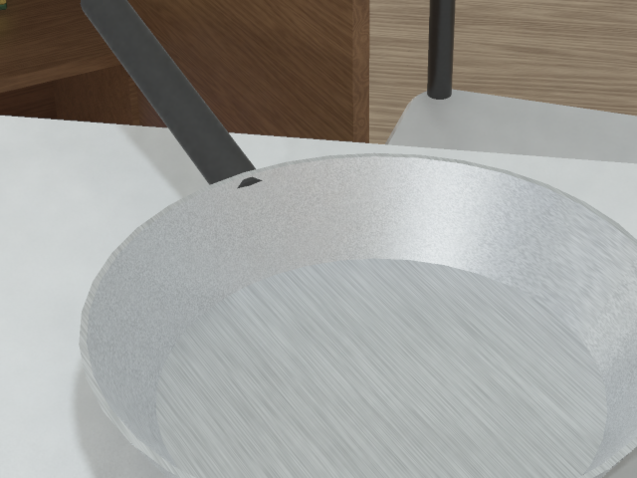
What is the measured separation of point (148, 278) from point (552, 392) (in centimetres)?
17.8

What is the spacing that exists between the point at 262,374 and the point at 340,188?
0.109 meters

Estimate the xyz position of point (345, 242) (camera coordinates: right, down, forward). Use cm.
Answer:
(1.3, 0.2, 69.3)

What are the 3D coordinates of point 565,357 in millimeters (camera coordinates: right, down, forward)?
(105, 50, 633)

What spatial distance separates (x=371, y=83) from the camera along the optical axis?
2.653 metres

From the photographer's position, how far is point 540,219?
0.667 metres

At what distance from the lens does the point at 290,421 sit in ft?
1.974

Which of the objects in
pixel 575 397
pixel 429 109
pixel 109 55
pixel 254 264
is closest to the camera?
pixel 575 397

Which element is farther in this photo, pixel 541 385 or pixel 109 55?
pixel 109 55

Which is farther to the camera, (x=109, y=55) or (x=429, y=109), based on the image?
(x=429, y=109)

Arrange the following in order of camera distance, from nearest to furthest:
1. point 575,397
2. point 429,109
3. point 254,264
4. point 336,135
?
1. point 575,397
2. point 254,264
3. point 336,135
4. point 429,109

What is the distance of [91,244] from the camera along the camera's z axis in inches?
28.13

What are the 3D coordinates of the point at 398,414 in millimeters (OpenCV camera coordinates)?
(33, 71, 604)

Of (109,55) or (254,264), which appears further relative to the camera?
(109,55)

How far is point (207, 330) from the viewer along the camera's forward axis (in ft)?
2.139

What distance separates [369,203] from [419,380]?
10.5 cm

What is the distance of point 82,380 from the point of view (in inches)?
24.84

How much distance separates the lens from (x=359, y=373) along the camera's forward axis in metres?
0.626

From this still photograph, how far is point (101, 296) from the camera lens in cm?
60.9

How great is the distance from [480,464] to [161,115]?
0.249m

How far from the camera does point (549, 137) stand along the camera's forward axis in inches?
62.71

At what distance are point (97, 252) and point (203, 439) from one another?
5.88 inches

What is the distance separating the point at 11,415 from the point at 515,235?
0.774ft
